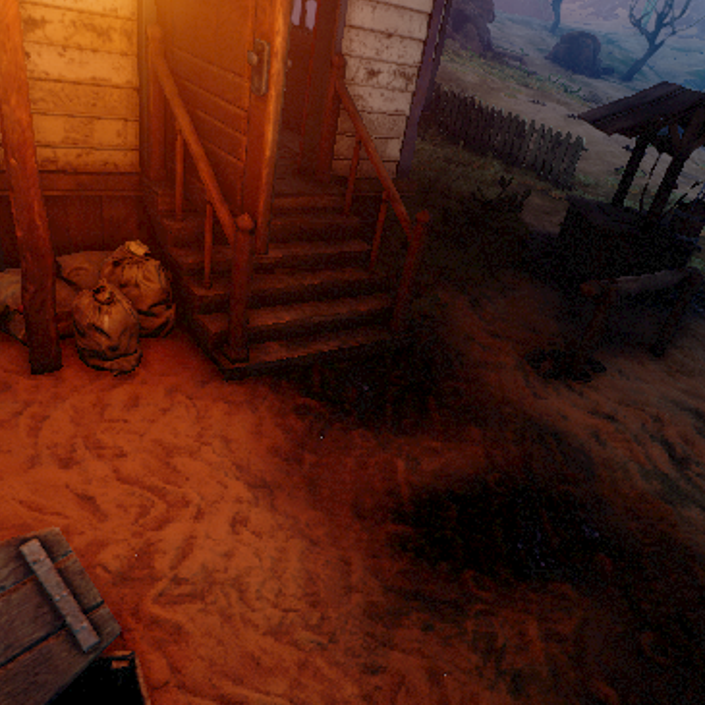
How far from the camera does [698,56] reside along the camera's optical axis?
6198 cm

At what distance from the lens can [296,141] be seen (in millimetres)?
7842

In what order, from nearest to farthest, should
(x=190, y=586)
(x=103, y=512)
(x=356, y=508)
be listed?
(x=190, y=586) < (x=103, y=512) < (x=356, y=508)

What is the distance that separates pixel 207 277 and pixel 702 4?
87426 millimetres

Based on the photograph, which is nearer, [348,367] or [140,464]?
[140,464]

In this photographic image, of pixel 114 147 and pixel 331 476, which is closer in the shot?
pixel 331 476

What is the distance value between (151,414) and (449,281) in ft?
14.3

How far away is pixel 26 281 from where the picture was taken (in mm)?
4000

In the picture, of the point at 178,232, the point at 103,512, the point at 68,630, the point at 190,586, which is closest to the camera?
the point at 68,630

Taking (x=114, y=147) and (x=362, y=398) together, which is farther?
(x=114, y=147)

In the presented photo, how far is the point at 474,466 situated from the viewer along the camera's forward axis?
4.26 meters

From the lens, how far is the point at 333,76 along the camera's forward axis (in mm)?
5809

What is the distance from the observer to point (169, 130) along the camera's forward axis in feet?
16.8

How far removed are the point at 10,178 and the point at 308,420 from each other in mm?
2256

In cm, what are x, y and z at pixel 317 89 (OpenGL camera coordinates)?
(-30, 227, -601)

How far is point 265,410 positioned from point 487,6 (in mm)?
37904

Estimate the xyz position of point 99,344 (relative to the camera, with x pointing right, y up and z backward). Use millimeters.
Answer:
(-1717, 14, -4310)

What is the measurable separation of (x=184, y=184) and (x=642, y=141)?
6.62 m

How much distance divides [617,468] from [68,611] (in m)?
3.88

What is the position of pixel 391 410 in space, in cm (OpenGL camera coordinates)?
(30, -48, -472)

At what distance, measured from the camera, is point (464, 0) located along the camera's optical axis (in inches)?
1408

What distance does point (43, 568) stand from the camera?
7.00ft

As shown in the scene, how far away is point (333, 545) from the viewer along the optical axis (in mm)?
3340
